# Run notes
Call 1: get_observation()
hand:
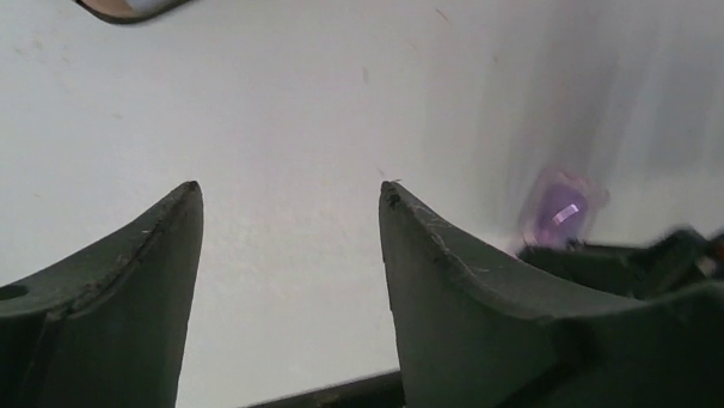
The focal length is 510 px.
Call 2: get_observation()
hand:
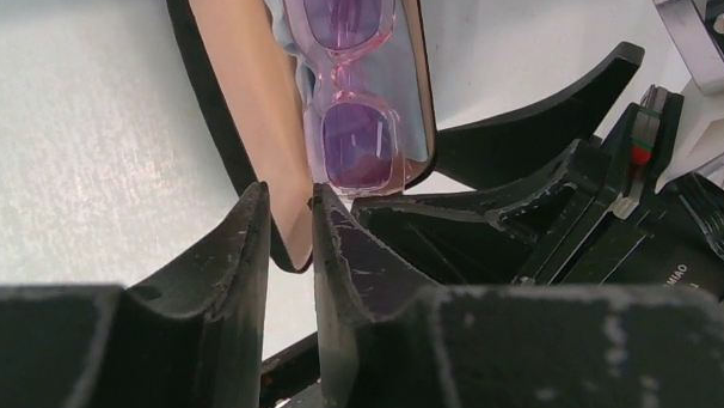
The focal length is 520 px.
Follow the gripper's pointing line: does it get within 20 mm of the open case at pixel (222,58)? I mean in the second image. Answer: No.
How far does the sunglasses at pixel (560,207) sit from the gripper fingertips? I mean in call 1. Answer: Roughly 363 mm.
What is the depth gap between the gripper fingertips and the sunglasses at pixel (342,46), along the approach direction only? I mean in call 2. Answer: Roughly 72 mm.
